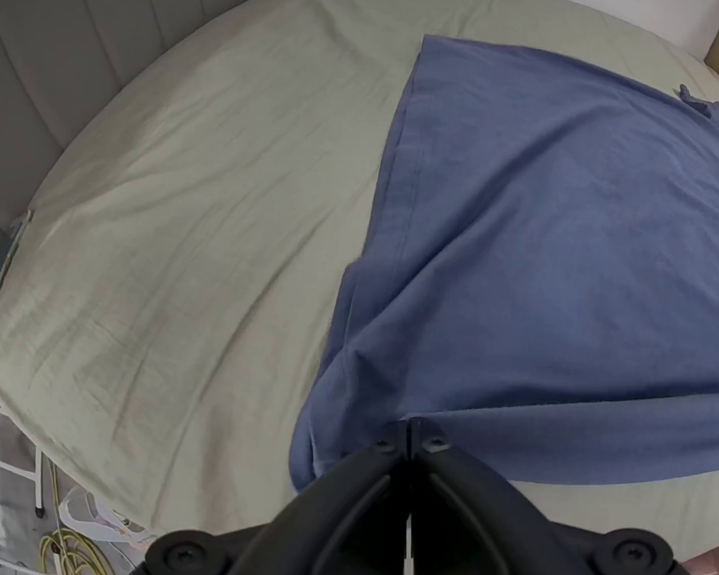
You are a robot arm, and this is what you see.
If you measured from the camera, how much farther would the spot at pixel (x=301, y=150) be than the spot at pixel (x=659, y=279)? roughly 3.2 inches
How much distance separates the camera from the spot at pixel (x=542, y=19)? roughly 16.2 inches
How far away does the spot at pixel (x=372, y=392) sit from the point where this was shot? roughly 6.4 inches
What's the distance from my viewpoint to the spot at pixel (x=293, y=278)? roughly 7.5 inches
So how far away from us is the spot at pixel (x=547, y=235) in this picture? roughly 7.5 inches
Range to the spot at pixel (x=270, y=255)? roughly 7.9 inches
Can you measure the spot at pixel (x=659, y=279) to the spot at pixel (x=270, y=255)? roughly 10.7 inches
